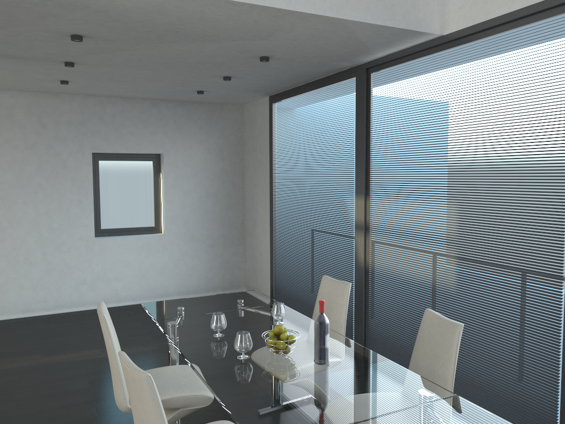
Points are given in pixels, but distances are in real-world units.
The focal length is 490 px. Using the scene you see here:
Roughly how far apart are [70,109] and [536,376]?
5622 mm

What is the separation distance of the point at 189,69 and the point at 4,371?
3.17 m

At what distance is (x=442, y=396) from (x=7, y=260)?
17.8ft

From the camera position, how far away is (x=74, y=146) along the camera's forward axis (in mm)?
6065

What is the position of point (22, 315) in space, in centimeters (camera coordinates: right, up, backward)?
(-314, -125, -592)

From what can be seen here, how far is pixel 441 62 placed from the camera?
357 centimetres

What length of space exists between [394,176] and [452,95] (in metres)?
0.83

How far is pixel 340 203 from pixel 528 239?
2104 millimetres

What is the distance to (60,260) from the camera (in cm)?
608

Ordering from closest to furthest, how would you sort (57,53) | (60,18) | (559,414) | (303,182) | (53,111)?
(559,414) → (60,18) → (57,53) → (303,182) → (53,111)

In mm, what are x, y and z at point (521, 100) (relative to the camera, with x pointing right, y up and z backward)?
(1467, 685, -3001)

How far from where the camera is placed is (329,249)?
508cm

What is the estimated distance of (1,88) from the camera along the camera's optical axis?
18.3ft

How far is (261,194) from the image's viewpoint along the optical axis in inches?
258

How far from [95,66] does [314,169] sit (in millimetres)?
2376

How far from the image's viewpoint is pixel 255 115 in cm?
663

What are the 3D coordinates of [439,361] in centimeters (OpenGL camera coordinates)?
(79, -75, -246)

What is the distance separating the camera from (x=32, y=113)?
230 inches

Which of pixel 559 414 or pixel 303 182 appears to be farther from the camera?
pixel 303 182

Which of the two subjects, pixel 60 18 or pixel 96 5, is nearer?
pixel 96 5

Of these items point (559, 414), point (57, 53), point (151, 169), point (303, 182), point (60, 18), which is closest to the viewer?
point (559, 414)

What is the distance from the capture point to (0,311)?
5822 mm

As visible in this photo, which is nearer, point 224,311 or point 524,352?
point 524,352
